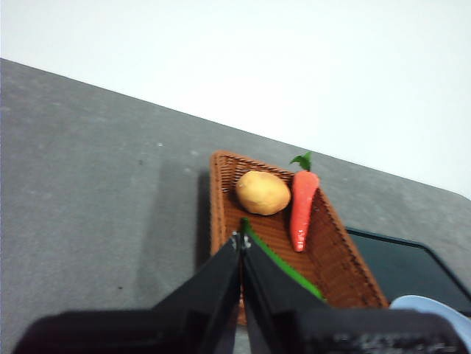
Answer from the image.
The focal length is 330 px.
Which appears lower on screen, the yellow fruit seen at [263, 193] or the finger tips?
the finger tips

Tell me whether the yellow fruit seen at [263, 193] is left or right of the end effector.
right

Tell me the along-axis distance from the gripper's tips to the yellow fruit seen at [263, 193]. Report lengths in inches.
12.0 in

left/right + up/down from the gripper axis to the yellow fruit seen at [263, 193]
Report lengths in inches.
right by 1.2 in / down by 4.3 in

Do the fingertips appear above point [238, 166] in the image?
no

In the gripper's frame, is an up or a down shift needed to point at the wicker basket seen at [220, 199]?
down

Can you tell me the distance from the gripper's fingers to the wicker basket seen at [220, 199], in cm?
27.9 cm

